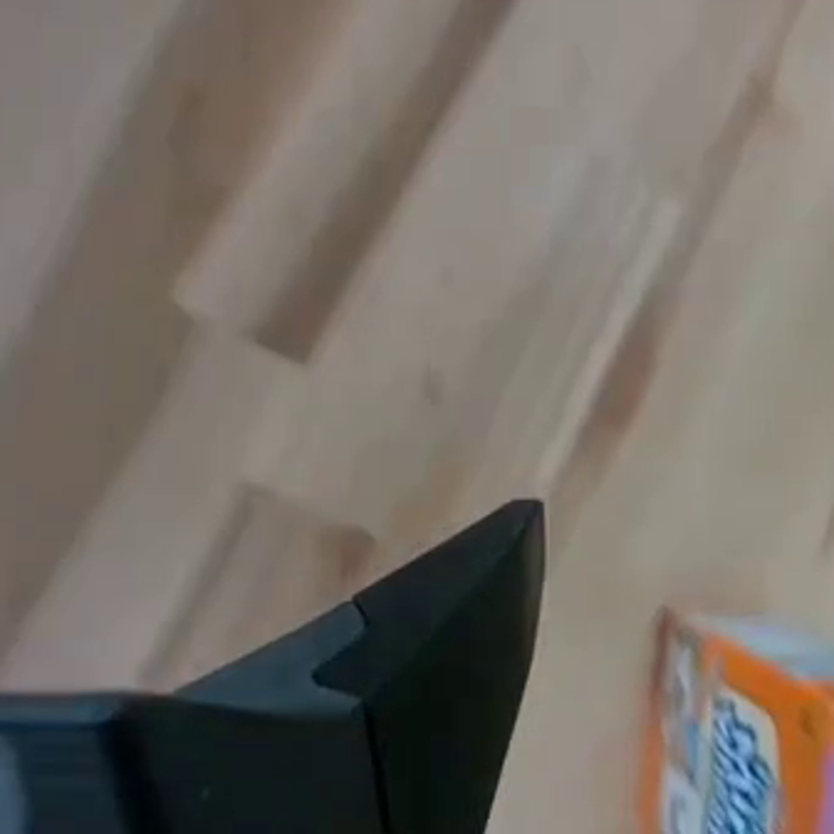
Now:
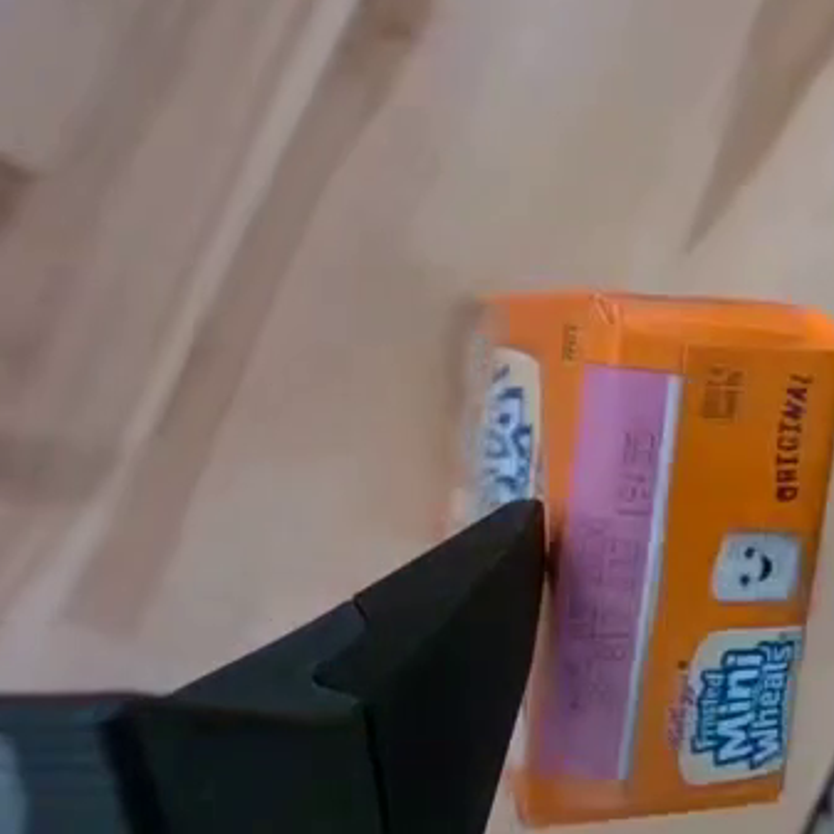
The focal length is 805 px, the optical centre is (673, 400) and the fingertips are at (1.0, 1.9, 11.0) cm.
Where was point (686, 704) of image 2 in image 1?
out of view
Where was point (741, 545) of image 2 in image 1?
out of view
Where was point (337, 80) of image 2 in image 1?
[577, 456]
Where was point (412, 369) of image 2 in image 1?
[626, 665]
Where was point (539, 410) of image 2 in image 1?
[777, 760]
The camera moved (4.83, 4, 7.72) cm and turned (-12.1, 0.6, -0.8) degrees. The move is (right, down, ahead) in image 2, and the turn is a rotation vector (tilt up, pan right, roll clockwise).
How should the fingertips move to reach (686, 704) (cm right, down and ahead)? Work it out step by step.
Match in image 1: out of view, so can't triangulate
Depth by eye ≈ 10.3 cm
Right of the camera = (x - centre x) · depth / focal length = (686 - 673) · 10.3 / 805 = 0.2 cm
Down from the camera = (y - centre y) · depth / focal length = (704 - 400) · 10.3 / 805 = 3.9 cm
From the fingertips = (right, down, depth) - fingertips = (0.2, 3.9, 10.3) - (1.0, 1.9, 11.0) = (-0.8, 2.0, -0.7) cm
Is that point where the fingertips would close? maybe
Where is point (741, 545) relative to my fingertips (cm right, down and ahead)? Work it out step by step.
Match in image 1: out of view, so can't triangulate
Depth by eye ≈ 10.2 cm
Right of the camera = (x - centre x) · depth / focal length = (741 - 673) · 10.2 / 805 = 0.9 cm
Down from the camera = (y - centre y) · depth / focal length = (545 - 400) · 10.2 / 805 = 1.8 cm
From the fingertips = (right, down, depth) - fingertips = (0.9, 1.8, 10.2) - (1.0, 1.9, 11.0) = (-0.1, -0.1, -0.8) cm
Is that point where the fingertips would close? yes
